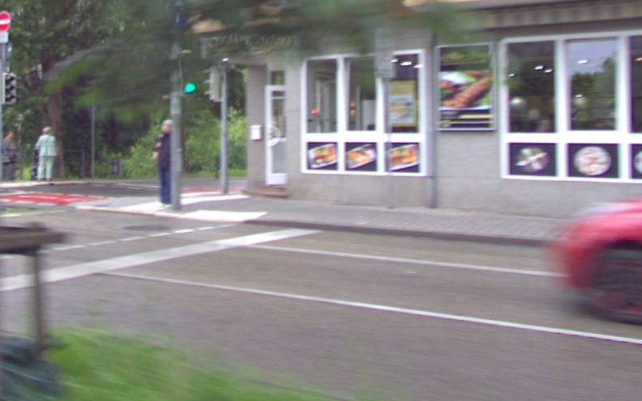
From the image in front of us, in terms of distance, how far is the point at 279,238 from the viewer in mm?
13092

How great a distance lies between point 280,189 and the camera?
17.9 m

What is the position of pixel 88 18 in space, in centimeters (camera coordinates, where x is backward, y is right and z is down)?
(-2814, -829, -634)

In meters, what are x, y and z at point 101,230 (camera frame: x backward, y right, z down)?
(-13.30, -3.62, 0.53)

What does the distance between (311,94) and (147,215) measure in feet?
13.8

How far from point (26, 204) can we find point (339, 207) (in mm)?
7278

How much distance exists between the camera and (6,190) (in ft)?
72.3

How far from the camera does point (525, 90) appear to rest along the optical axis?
3.29 meters

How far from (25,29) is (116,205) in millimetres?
9692

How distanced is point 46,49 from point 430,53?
24.2 m

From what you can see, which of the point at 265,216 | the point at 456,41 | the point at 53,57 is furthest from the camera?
the point at 53,57

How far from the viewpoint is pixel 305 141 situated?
16734 millimetres

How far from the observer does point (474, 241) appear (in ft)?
42.3

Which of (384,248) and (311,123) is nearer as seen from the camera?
(384,248)

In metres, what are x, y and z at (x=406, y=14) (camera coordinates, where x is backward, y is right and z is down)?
(-3.01, 0.31, -0.66)

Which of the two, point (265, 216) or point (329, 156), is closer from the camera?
point (265, 216)

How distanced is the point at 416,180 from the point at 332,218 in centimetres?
185

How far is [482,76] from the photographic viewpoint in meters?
3.29

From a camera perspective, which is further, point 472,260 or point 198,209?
point 198,209

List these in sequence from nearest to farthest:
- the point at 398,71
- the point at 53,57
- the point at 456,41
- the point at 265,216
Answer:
the point at 456,41, the point at 265,216, the point at 398,71, the point at 53,57

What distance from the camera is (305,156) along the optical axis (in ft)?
55.0

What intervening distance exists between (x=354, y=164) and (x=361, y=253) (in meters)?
5.13

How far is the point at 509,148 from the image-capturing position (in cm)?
1510
